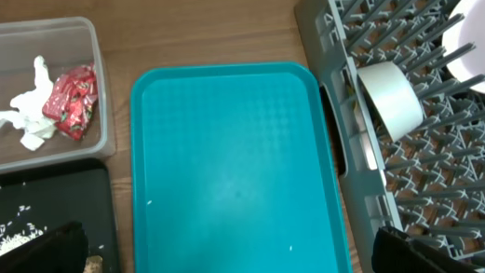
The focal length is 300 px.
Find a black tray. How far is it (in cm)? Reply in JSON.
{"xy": [65, 193], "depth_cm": 43.0}
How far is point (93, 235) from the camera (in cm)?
42.1
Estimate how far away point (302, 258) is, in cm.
44.4
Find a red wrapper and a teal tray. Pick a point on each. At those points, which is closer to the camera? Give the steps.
Red wrapper: pixel (67, 107), depth ≈ 40.2 cm
Teal tray: pixel (241, 232), depth ≈ 44.5 cm
Depths: 40.2 < 44.5
Closer to the camera: red wrapper
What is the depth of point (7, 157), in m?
0.44
